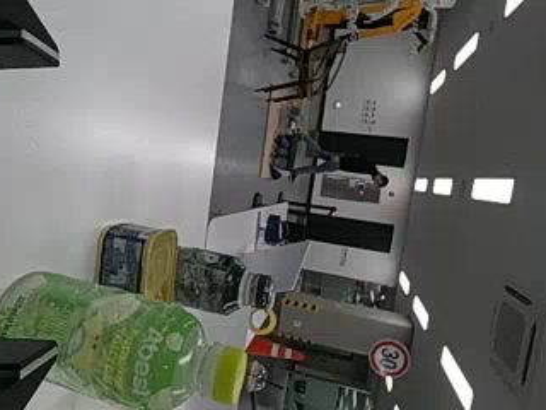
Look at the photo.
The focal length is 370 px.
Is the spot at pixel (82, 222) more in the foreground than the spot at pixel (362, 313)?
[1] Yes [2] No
[1]
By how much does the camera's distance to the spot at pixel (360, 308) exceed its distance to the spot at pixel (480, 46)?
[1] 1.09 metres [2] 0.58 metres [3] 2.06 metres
[3]
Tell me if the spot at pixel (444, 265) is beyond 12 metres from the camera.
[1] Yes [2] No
[2]
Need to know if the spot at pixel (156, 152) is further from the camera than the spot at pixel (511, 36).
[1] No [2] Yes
[1]
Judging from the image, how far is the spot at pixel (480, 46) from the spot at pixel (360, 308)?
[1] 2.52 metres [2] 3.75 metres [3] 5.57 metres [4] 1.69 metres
[3]
